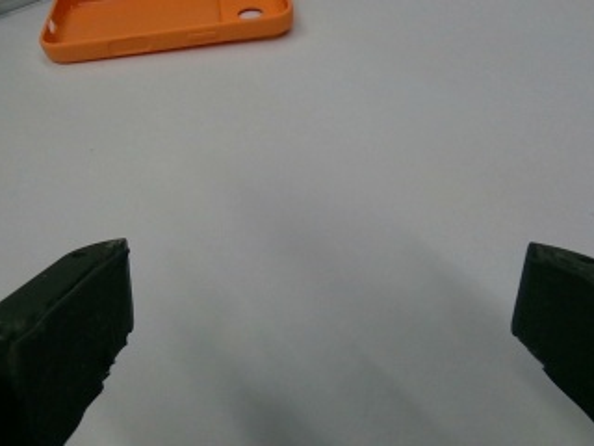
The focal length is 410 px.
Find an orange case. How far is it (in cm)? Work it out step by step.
Location: (95, 28)
Edges: (43, 31), (286, 31)
Apparent size = 286 - 43 = 243 px
Physical size ≈ 15.1 cm
Depth = focal length × physical size / apparent size = 410 × 15.1 / 243 = 25.5 cm
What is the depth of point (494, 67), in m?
0.228
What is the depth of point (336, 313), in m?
0.144
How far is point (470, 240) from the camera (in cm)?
16.0
